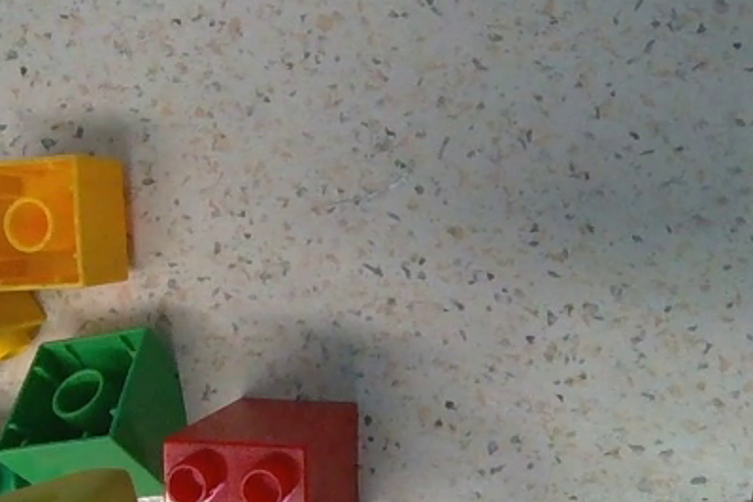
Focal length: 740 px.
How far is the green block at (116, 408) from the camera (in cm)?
17.6
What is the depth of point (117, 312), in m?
0.196
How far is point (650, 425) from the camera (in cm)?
17.2
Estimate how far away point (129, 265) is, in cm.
19.5
